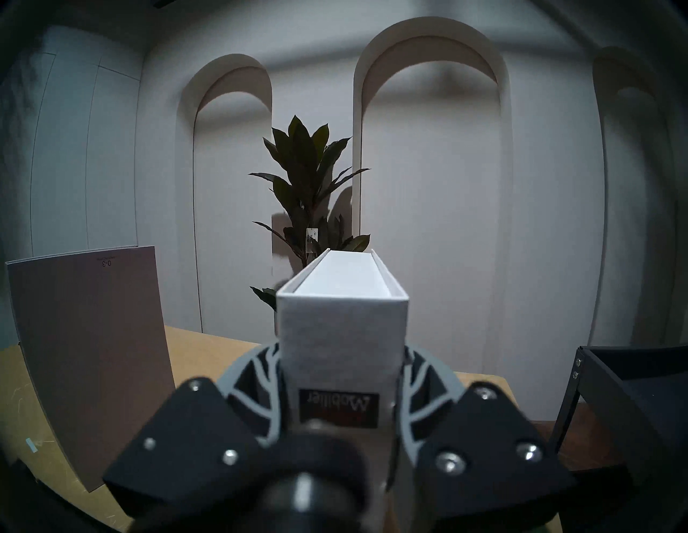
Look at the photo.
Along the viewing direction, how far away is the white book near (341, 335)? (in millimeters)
About 86 mm
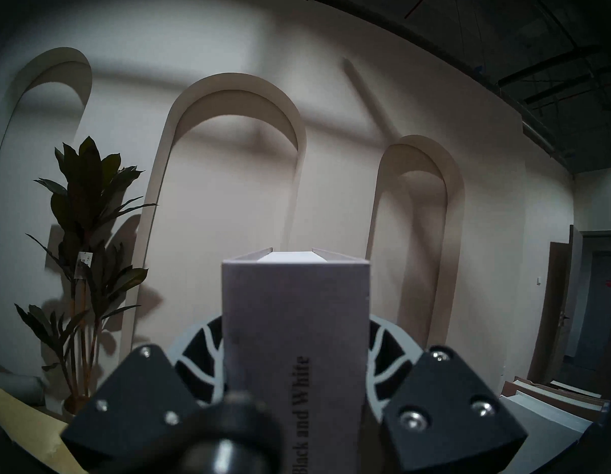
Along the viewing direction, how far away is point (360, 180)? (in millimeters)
About 1533 mm
